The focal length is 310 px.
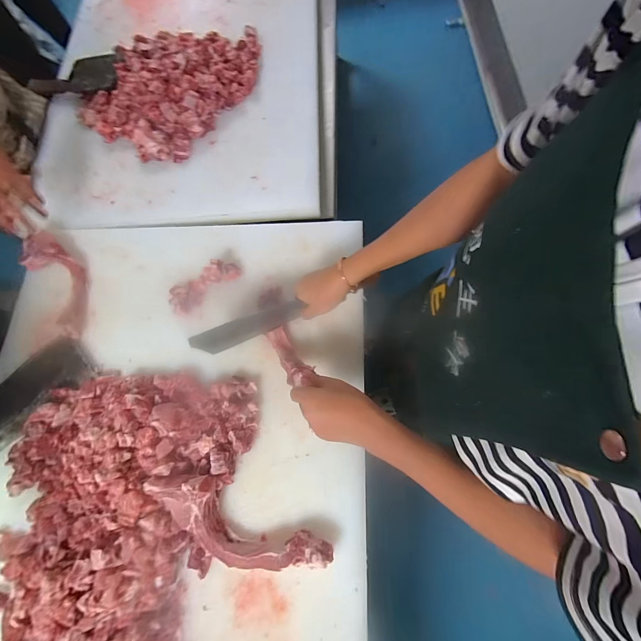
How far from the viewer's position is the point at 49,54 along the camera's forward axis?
1.248 m

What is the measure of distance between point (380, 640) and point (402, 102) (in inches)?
105.22

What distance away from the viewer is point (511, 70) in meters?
1.399

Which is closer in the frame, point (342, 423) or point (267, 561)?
point (342, 423)

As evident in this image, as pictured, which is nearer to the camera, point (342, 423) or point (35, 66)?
point (342, 423)

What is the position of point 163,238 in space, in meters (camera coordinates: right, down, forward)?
(-0.363, -0.189, 0.708)

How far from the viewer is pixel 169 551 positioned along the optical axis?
501 millimetres

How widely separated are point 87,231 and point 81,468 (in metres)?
0.518

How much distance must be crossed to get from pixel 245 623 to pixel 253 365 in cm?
40.3

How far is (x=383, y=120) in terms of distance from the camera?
1867 millimetres

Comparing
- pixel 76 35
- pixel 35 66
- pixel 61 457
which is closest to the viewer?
pixel 61 457

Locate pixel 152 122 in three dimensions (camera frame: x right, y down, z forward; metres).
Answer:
(-0.421, -0.494, 0.761)

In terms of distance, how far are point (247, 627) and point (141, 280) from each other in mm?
664

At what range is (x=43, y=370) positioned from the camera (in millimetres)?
626

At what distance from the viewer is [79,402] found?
586 millimetres

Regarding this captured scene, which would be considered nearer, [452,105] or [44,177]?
[44,177]

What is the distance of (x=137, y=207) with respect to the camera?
0.735 m

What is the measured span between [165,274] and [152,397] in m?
0.272

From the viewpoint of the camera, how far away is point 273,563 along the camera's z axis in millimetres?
477

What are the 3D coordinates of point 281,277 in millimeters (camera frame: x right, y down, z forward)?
(-89, -96, 691)

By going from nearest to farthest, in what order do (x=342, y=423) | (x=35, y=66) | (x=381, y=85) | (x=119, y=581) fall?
(x=342, y=423), (x=119, y=581), (x=35, y=66), (x=381, y=85)

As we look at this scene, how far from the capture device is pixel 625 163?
0.530ft

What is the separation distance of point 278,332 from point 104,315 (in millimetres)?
381
